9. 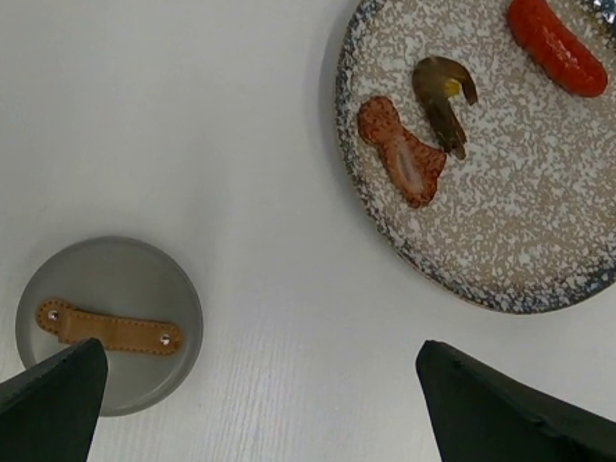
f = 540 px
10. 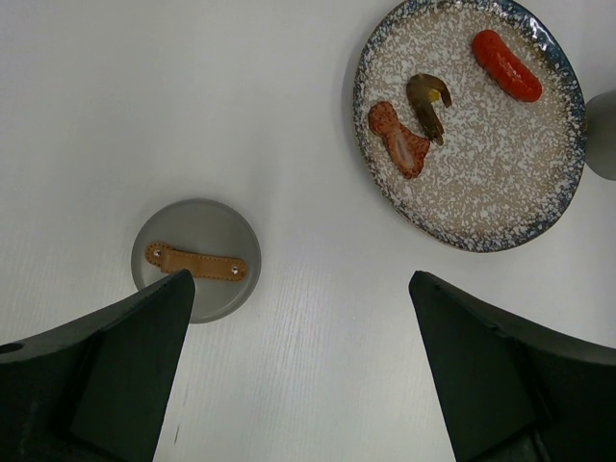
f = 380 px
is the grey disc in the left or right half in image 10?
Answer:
Left
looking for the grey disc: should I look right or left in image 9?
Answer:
Left
